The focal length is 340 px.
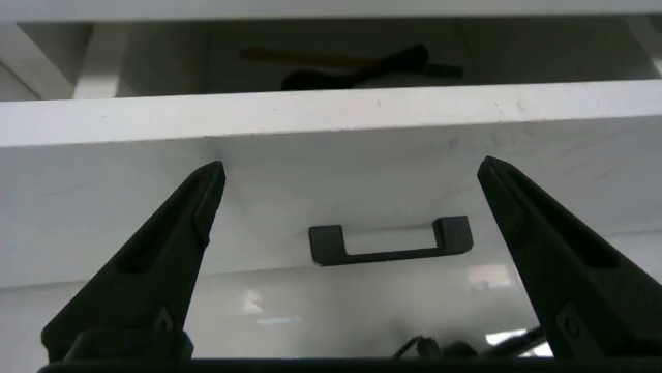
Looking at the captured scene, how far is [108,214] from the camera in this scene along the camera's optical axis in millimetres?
161

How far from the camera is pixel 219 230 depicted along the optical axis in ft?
0.64

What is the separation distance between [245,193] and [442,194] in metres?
0.10

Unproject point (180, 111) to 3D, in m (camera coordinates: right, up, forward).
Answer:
(-0.054, 0.029, 0.123)

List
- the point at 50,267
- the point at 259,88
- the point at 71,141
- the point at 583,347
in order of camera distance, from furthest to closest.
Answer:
the point at 259,88
the point at 50,267
the point at 71,141
the point at 583,347

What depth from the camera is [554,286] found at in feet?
0.30

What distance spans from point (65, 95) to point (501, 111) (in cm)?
21.0

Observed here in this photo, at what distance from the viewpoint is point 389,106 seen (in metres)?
0.13

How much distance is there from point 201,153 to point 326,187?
0.06 metres

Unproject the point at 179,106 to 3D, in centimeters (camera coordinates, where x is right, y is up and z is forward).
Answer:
(-5.5, 3.1, 12.4)

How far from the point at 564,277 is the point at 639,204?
0.19 m

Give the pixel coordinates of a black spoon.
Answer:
(359, 75)

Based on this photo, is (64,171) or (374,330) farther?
(374,330)

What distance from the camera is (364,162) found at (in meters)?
0.14

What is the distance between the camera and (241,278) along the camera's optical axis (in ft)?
0.87

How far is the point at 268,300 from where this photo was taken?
0.26 meters

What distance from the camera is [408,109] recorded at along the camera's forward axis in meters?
0.13

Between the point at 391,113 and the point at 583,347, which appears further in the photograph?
the point at 391,113
